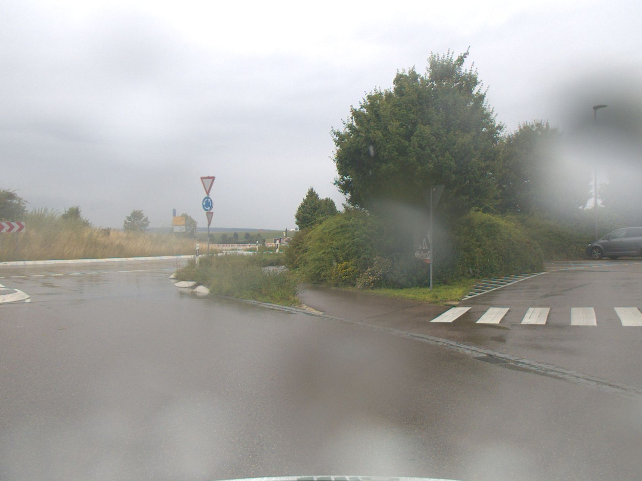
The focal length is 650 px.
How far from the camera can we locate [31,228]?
42221 mm

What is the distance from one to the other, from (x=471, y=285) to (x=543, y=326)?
754cm

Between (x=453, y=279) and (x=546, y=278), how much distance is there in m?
3.08

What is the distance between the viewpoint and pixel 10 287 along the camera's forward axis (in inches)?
825

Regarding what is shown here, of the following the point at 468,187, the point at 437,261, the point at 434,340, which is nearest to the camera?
the point at 434,340

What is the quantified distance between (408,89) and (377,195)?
292 cm

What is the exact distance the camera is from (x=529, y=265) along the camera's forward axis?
2252cm

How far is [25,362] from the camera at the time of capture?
8.48 meters

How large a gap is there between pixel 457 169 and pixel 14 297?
1213 cm

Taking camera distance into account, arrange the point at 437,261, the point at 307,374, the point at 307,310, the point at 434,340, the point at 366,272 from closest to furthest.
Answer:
the point at 307,374, the point at 434,340, the point at 307,310, the point at 437,261, the point at 366,272

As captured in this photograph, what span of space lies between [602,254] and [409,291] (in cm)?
1984

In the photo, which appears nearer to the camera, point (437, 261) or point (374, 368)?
point (374, 368)

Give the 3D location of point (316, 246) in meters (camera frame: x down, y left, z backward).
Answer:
(0.22, 0.15, -23.38)

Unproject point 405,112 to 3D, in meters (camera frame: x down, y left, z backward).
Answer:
(-3.35, -2.30, -17.74)

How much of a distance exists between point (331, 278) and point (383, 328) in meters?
10.8

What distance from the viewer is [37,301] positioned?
17.5 metres

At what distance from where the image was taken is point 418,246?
62.8 feet

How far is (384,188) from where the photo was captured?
730 inches

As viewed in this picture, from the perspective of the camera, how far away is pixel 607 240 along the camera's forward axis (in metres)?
32.7

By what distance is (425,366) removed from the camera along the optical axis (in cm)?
795

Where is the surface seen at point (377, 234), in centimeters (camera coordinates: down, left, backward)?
(-19, -194, -2230)

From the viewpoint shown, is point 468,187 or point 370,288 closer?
point 468,187

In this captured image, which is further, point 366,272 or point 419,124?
point 366,272
